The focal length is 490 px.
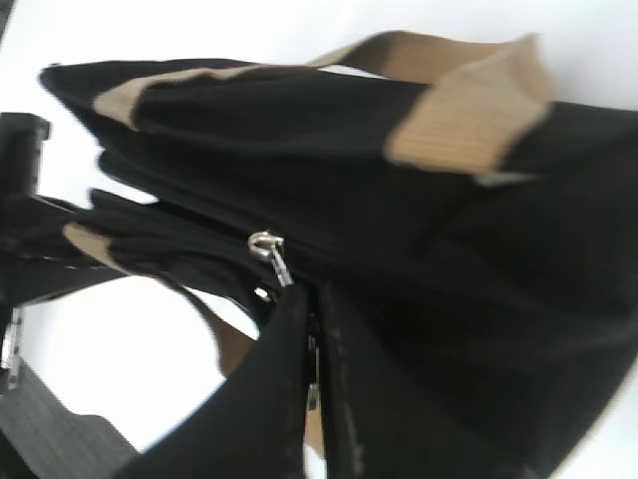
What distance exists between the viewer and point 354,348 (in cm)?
8.8

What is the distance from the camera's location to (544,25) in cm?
26.5

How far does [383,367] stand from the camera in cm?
8.3

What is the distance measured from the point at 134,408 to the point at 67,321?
0.13 m

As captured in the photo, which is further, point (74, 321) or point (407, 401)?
point (74, 321)

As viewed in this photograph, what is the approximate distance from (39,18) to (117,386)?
17.73 inches

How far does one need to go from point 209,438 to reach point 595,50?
26.7 centimetres

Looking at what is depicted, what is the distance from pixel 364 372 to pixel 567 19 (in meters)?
0.25

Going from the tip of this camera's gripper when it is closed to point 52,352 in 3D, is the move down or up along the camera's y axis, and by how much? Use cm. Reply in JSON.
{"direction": "down", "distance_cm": 10.7}

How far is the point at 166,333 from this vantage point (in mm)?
409

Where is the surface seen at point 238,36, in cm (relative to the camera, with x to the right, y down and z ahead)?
(-6.8, -15.3, 40.6)

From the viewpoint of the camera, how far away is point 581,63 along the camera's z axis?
0.827 feet

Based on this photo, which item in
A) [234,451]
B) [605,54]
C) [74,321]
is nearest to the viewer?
[234,451]

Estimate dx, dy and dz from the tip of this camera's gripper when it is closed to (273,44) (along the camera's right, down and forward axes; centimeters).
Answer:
(-3.6, -16.3, 26.2)

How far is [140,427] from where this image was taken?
415 millimetres

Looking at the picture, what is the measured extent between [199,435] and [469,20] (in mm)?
290

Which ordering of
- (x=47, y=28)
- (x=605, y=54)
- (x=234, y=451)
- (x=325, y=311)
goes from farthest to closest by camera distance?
(x=47, y=28) → (x=605, y=54) → (x=325, y=311) → (x=234, y=451)

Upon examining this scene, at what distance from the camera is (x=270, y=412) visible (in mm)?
69

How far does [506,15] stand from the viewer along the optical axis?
0.913 ft

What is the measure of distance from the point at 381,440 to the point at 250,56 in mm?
376

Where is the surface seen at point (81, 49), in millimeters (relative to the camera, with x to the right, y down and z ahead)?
(-260, -186, 535)

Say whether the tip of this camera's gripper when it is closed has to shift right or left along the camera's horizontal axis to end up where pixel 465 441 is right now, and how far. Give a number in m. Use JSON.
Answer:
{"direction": "right", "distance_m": 0.019}

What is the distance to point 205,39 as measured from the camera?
0.43 m

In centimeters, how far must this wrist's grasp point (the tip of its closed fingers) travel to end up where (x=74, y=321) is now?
44.1

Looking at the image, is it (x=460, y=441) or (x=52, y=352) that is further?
(x=52, y=352)

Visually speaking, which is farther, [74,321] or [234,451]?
[74,321]

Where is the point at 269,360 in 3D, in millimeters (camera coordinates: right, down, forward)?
(-9, 24, 84)
